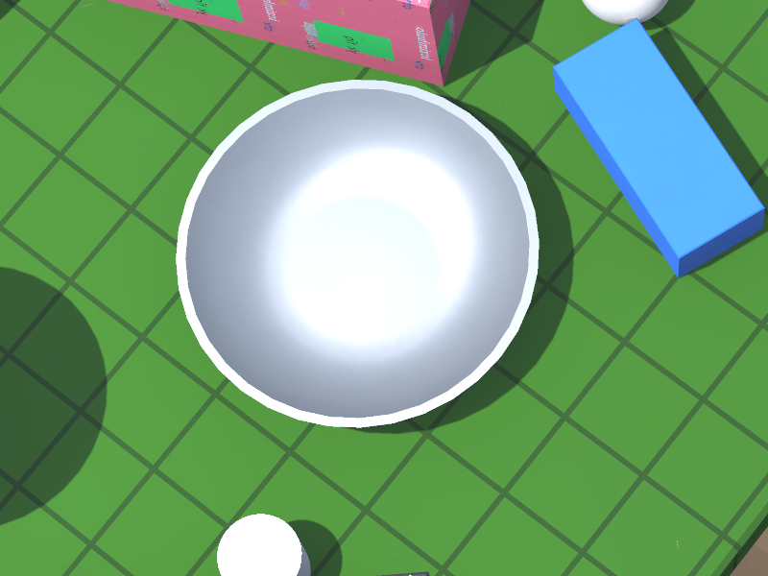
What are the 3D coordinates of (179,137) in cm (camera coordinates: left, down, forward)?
(6.7, -4.9, 93.7)

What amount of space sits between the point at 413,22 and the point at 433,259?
0.08 m

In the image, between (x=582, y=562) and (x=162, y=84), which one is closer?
(x=582, y=562)

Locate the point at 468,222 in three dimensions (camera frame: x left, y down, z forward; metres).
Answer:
(-0.027, -0.021, 0.913)

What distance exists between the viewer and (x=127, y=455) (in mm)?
908

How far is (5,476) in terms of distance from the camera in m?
0.91

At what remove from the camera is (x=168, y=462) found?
906 mm

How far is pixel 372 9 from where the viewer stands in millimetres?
885

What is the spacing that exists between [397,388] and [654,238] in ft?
0.31

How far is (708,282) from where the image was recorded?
2.978 feet

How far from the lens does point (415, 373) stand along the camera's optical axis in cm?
89.8

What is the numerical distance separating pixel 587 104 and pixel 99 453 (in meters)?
0.19

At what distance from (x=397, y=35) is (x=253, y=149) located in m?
0.06

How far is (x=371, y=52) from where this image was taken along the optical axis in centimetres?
92.3

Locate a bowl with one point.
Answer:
[357,253]

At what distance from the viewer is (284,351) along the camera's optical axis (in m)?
0.91
